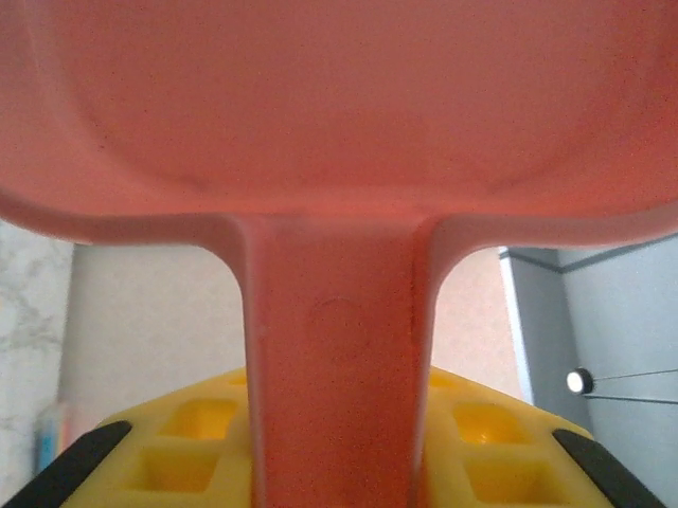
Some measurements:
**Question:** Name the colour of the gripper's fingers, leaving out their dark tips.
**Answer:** Yellow

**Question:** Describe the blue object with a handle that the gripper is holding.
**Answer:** It's reddish-pink, not blue

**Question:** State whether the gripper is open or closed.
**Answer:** The gripper is closed around the handle of an object.

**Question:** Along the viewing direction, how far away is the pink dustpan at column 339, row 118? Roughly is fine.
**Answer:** 87 millimetres

